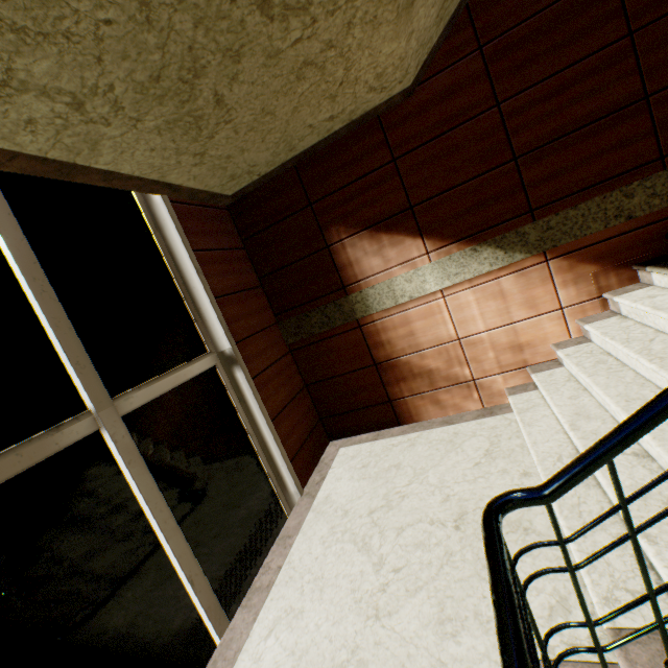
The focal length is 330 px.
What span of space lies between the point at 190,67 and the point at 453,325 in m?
3.10

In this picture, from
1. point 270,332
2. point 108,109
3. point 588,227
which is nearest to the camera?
point 108,109

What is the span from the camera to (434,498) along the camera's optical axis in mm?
2754

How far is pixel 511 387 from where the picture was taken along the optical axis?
3611 mm

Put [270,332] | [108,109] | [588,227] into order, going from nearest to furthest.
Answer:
[108,109] < [588,227] < [270,332]

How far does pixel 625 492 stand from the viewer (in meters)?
1.75

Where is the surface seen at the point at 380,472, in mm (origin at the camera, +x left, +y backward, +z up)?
(-473, -3402, -1409)

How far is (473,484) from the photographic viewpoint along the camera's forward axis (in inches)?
107

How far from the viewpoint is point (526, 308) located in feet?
11.2

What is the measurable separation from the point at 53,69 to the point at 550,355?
13.9ft

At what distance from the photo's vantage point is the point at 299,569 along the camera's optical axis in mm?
2607

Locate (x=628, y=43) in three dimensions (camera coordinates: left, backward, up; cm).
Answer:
(-237, -269, 234)

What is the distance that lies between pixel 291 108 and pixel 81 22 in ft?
4.89

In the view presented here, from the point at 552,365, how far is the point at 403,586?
2484mm

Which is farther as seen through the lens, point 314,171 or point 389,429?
point 389,429

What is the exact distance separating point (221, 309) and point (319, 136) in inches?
77.3

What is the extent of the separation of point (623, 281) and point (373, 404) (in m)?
2.81

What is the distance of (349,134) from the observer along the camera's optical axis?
347 centimetres

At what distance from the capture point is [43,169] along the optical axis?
2129mm

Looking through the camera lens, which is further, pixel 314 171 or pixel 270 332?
pixel 270 332

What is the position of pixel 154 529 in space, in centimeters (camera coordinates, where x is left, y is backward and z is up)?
(123, -230, -135)

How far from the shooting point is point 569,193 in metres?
3.05

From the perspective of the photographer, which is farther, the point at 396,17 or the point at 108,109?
the point at 396,17
